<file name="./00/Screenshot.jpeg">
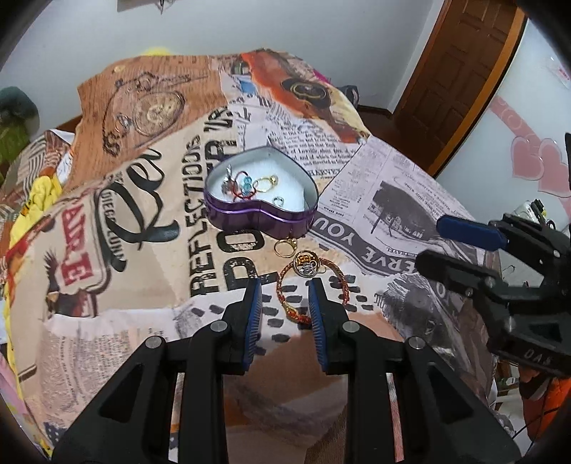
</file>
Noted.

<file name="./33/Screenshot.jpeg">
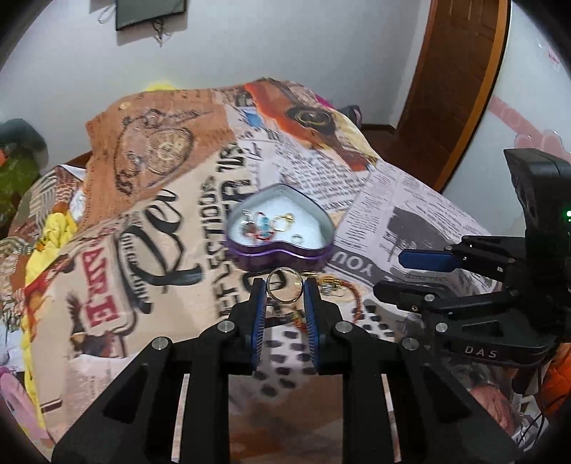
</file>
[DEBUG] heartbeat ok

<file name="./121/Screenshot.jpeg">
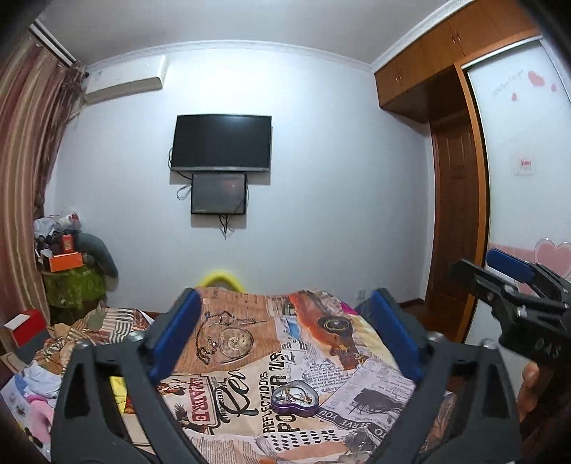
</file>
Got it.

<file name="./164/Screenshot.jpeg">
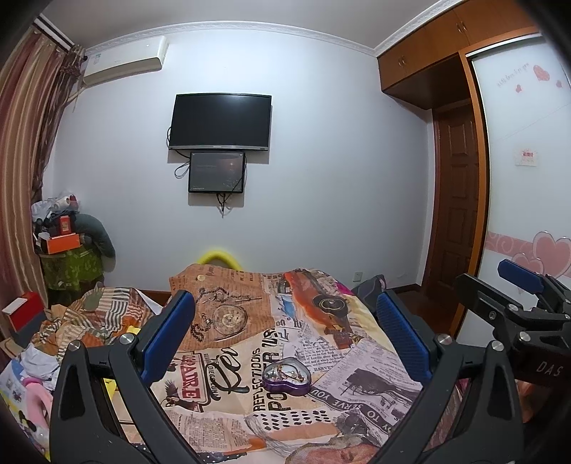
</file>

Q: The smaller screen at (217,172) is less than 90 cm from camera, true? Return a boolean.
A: false
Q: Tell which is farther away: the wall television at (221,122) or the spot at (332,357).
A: I'd go with the wall television at (221,122).
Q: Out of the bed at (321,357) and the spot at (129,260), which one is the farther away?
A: The more distant is the spot at (129,260).
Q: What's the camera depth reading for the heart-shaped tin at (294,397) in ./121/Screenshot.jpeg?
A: The depth is 36.5 cm.
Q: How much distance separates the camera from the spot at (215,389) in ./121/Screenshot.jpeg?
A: I'd say 38.7 cm.
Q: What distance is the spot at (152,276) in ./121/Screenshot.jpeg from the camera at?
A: It's roughly 144.4 cm from the lens.
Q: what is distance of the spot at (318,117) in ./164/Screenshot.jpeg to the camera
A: Roughly 158.4 cm.
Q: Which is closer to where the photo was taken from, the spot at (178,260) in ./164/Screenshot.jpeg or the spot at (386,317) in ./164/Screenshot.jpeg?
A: The spot at (386,317) in ./164/Screenshot.jpeg is closer.
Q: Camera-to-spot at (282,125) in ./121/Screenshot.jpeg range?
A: Looks like 158.7 cm.
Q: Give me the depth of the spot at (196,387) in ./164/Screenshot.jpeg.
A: Around 34.0 cm.
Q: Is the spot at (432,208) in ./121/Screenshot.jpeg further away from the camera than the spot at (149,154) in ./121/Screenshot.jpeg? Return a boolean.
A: true
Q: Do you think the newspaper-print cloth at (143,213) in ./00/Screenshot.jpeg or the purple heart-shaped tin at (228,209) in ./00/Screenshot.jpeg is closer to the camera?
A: The purple heart-shaped tin is the nearer one.
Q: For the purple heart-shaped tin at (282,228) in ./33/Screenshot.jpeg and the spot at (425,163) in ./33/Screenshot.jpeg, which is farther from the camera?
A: The spot at (425,163) in ./33/Screenshot.jpeg is the farther one.
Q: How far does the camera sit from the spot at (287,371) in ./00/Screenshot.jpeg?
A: The depth is 11.4 cm.
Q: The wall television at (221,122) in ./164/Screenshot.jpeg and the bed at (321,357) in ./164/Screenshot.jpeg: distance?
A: I'd say 149.4 cm.
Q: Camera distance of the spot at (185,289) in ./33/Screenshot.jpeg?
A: About 18.5 cm from the camera.
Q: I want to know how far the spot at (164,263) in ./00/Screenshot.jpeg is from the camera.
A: It's 16.6 cm away.
